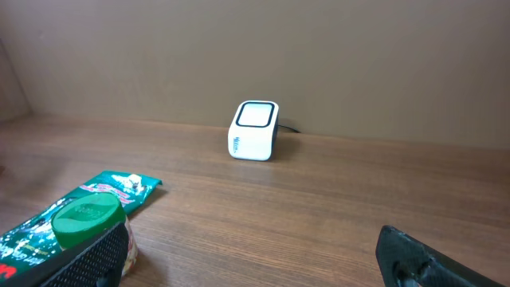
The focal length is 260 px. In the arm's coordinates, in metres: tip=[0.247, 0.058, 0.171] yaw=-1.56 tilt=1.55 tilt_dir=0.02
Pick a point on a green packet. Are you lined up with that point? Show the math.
Green packet: pixel (29, 244)
Where the gripper would land, going straight down: below the picture
Offset right in the picture ~ -0.288 m
Offset up in the picture ~ 0.161 m
Picture right, in the arm's axes = (cos(yaw), sin(yaw)) = (cos(-1.56), sin(-1.56)) = (0.011, -1.000)
Picture up, in the arm's axes = (-sin(yaw), cos(yaw)) = (1.000, 0.011)
Move = offset right * picture right + offset up * picture up = -0.288 * (0.011, -1.000) + 0.161 * (1.000, 0.011) = (0.158, 0.290) m
Target = tip + move = (0.247, 0.058) + (0.158, 0.290) = (0.405, 0.348) m
Length of the move = sqrt(0.158**2 + 0.290**2) = 0.330 m
Lined up (within 0.02 m)? 0.330 >= 0.02, so no
